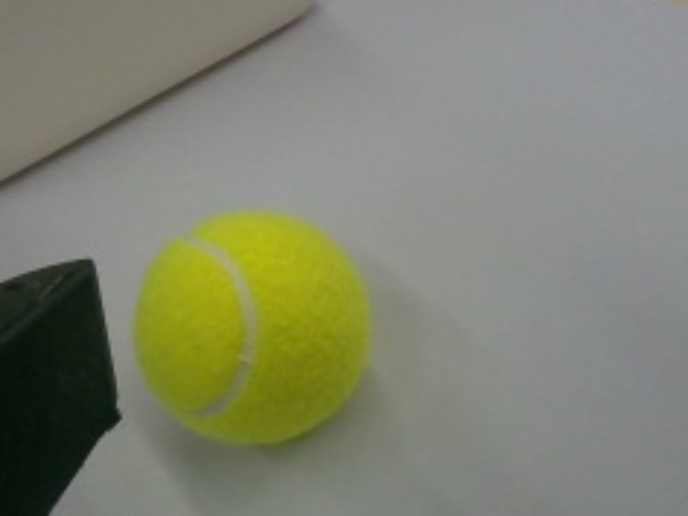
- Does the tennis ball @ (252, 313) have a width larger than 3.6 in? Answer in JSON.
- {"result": false}
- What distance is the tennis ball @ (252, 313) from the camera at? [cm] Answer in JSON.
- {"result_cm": 15.3}
